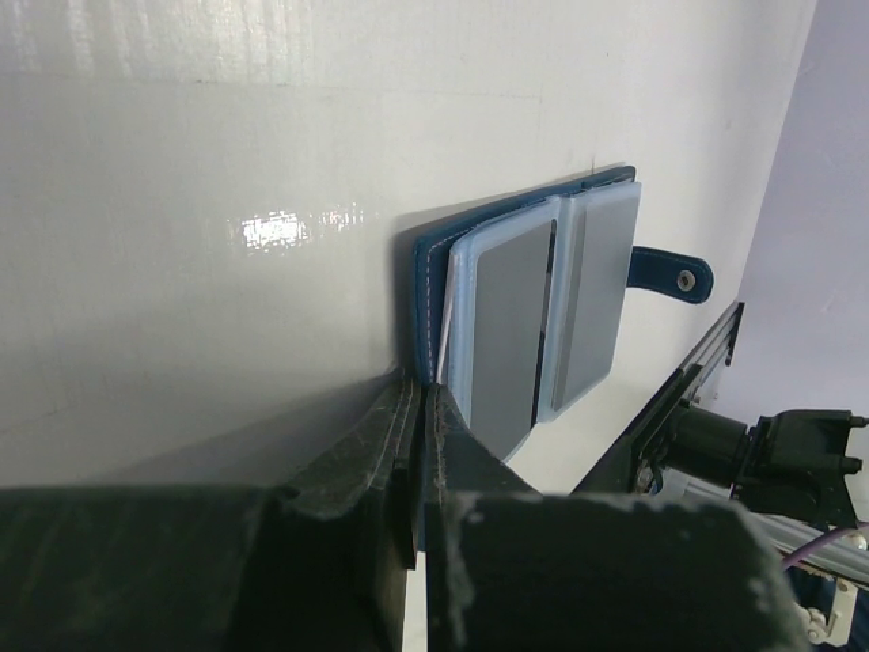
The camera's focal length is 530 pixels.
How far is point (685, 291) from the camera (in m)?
0.245
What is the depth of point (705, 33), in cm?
28.0
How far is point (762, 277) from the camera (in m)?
0.682
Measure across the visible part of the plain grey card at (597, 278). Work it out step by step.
True span ≈ 8.7 cm
Edge pixels: (581, 394), (609, 201)
Span in pixels = √((609 - 581)² + (394 - 201)²) = 195 px
